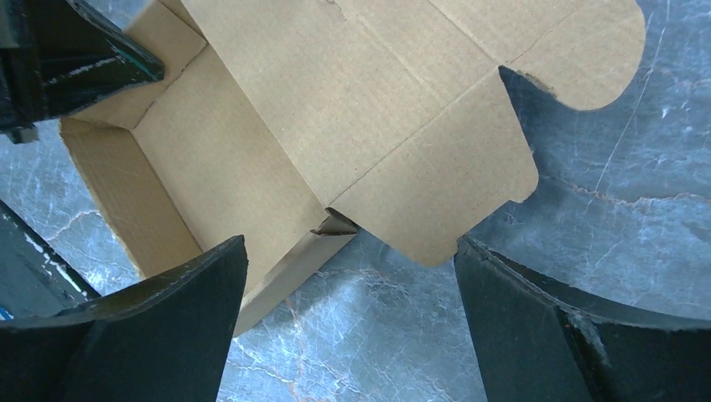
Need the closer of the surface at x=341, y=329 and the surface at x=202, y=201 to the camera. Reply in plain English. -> In the depth comparison of the surface at x=341, y=329 and the surface at x=202, y=201, the closer one is the surface at x=341, y=329.
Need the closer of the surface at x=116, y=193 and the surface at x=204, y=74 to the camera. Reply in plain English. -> In the depth comparison of the surface at x=116, y=193 and the surface at x=204, y=74, the closer one is the surface at x=116, y=193.
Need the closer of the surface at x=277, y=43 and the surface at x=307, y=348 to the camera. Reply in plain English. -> In the depth comparison of the surface at x=277, y=43 and the surface at x=307, y=348, the closer one is the surface at x=277, y=43.
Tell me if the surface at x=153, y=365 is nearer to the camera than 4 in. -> yep
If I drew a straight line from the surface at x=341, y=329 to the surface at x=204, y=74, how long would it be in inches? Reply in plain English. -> From the surface at x=341, y=329 to the surface at x=204, y=74 it is 7.5 in.
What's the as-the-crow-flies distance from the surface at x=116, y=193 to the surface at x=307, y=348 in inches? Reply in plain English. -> Going straight from the surface at x=116, y=193 to the surface at x=307, y=348 covers 5.7 in.
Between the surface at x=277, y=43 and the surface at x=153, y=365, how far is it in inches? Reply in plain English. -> Measured point to point, the surface at x=153, y=365 and the surface at x=277, y=43 are 5.5 in apart.
